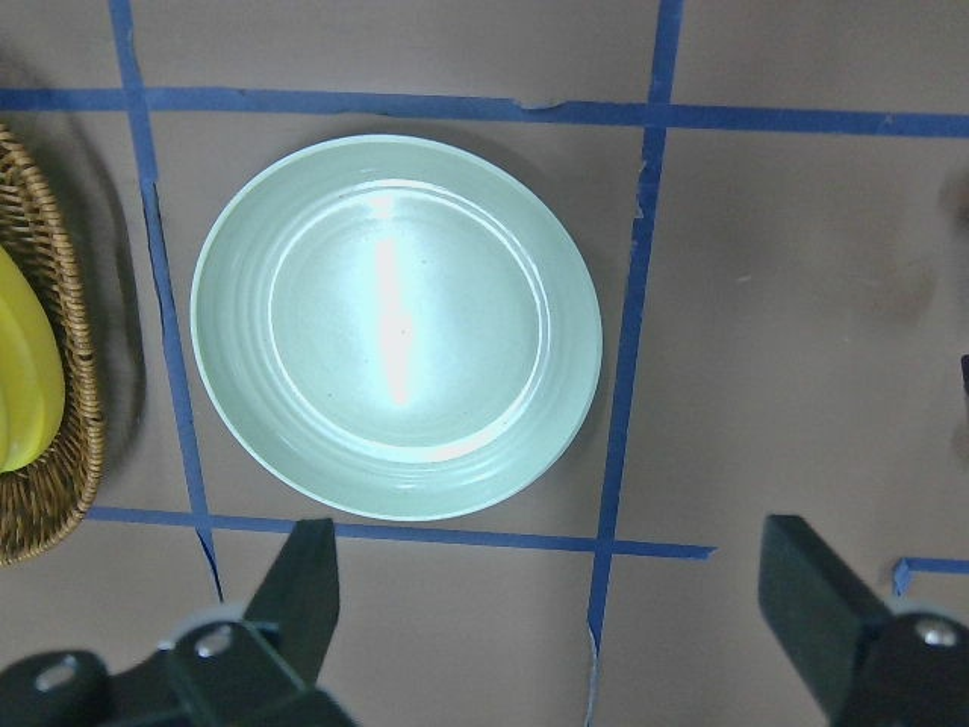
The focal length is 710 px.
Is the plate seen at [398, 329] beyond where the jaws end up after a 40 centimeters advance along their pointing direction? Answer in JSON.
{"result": false}
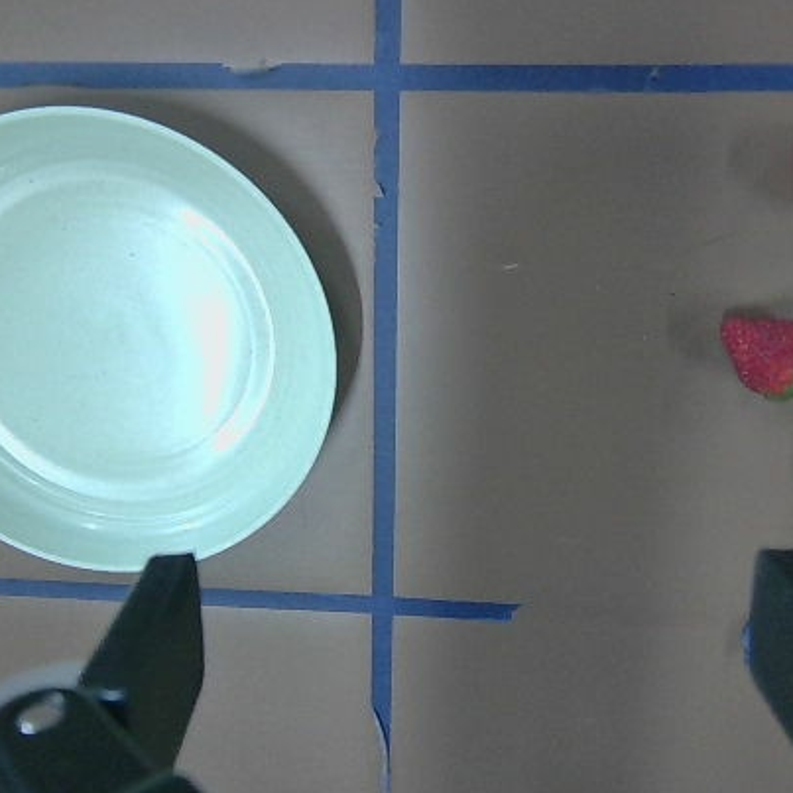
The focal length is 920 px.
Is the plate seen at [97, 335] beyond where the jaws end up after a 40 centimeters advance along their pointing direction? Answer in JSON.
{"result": false}
